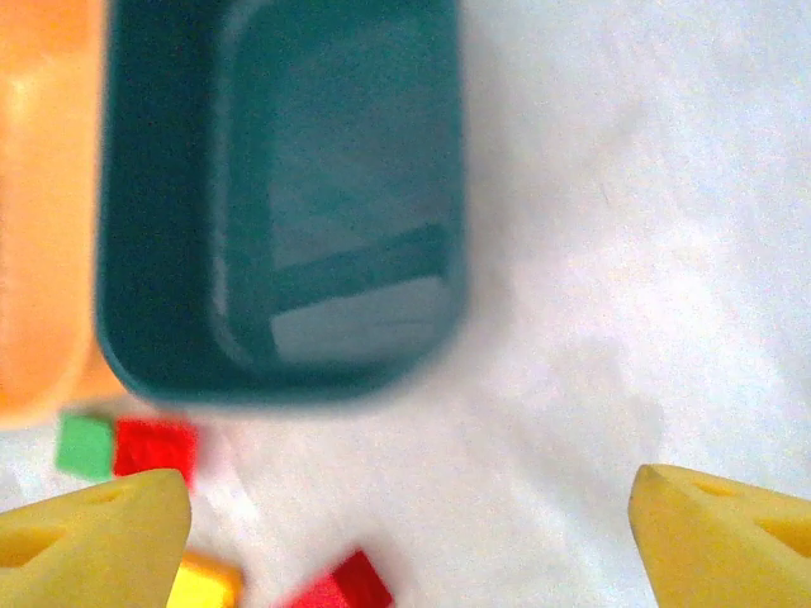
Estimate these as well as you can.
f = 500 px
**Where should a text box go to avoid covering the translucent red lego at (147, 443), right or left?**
right

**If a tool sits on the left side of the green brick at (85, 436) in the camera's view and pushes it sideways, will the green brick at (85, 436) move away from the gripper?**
no

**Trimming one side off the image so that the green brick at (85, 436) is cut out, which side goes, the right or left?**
left

